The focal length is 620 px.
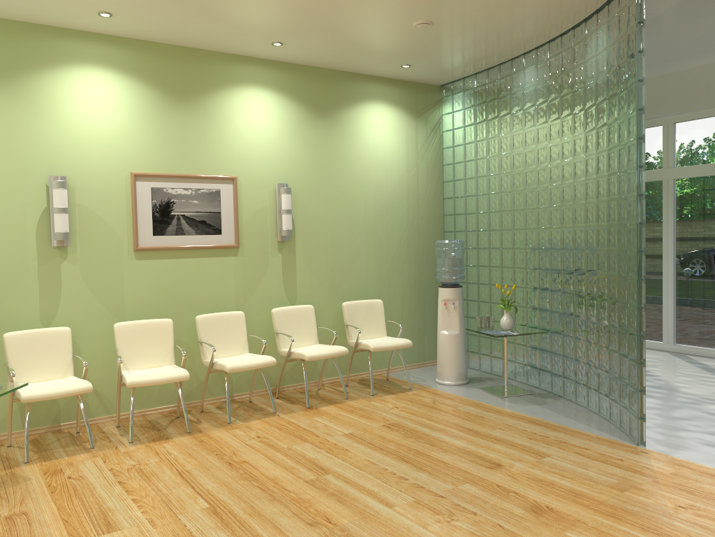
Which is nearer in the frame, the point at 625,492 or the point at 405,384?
the point at 625,492

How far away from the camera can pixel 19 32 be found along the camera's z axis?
4.97 m

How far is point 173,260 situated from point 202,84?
1675 mm

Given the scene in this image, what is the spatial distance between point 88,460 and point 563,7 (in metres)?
5.01

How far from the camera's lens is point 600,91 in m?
5.05

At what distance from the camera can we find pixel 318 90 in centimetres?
650

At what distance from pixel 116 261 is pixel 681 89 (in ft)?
22.3

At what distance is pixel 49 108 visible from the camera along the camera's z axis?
510 cm

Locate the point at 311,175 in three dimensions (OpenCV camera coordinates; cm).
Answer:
(-48, -98, 649)

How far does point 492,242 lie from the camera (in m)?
6.79

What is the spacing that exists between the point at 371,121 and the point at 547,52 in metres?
1.98

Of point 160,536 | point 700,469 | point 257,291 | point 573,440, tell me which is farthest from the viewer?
point 257,291

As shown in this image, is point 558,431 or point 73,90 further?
point 73,90

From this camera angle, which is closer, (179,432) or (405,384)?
(179,432)

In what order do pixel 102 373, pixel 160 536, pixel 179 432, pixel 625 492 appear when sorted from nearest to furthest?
pixel 160 536, pixel 625 492, pixel 179 432, pixel 102 373

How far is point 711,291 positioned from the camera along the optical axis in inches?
296

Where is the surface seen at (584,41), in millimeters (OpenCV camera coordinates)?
(1939, -1933, 5282)

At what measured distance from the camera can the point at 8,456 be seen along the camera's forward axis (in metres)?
4.56

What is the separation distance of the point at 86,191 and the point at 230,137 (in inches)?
55.8

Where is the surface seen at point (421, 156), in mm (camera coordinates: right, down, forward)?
(753, -1321, 7300)

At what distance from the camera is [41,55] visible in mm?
5058

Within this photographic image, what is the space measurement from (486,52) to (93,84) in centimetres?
368

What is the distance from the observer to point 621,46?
15.2 feet
